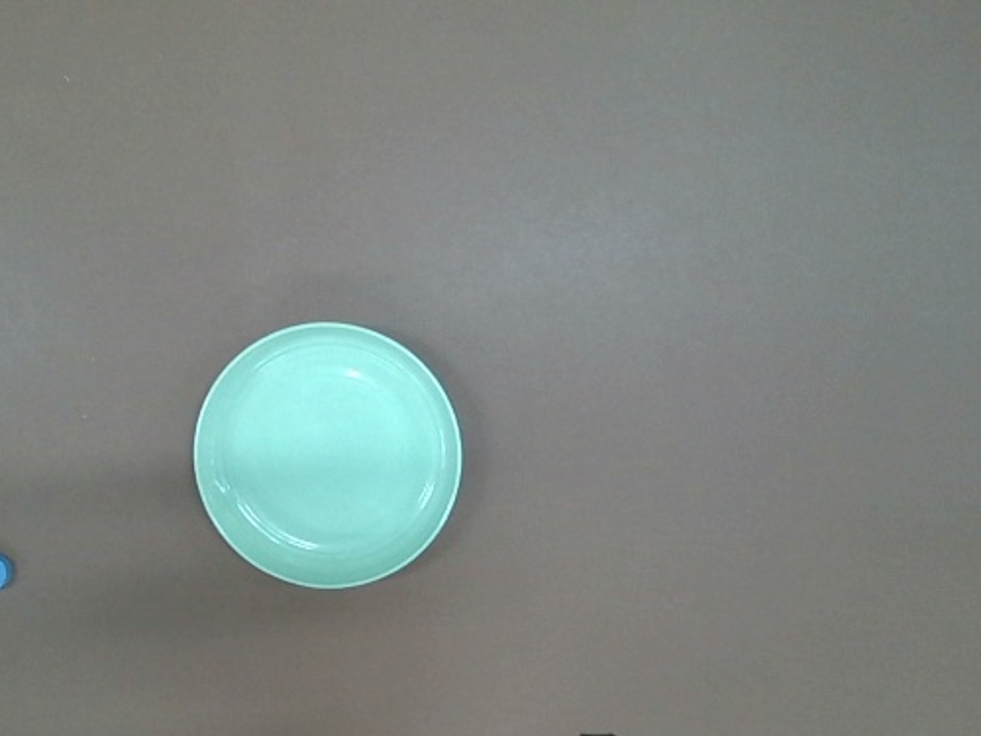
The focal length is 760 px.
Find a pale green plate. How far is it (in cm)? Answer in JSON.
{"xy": [330, 454], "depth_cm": 58.2}
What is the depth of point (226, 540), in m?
0.600
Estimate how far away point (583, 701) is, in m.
0.615
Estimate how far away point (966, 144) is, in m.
0.538
